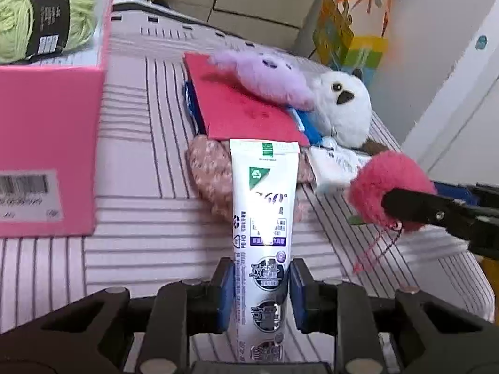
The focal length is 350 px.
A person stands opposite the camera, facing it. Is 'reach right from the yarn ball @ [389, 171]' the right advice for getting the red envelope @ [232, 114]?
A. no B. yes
B. yes
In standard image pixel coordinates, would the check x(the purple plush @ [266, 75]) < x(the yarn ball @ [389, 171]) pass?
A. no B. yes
B. yes
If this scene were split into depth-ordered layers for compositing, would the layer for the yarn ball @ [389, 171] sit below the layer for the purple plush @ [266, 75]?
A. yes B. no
B. no
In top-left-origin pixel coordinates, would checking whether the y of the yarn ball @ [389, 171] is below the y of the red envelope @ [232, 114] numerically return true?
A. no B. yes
A. no
